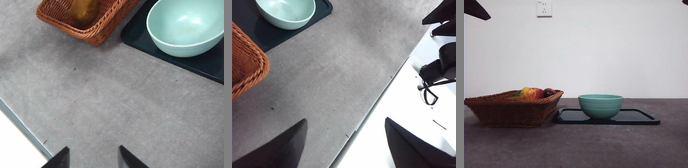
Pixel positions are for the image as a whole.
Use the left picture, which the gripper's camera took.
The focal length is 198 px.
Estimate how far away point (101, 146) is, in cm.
31.8
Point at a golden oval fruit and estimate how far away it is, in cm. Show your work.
Location: (84, 10)
Edge pixels: (69, 12), (97, 12)
Apparent size = 97 − 69 = 28 px
True size ≈ 5.9 cm
Distance from the camera = focal length × true size / apparent size = 198 × 5.9 / 28 = 41.7 cm
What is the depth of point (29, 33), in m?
0.518
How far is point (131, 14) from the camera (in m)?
0.418
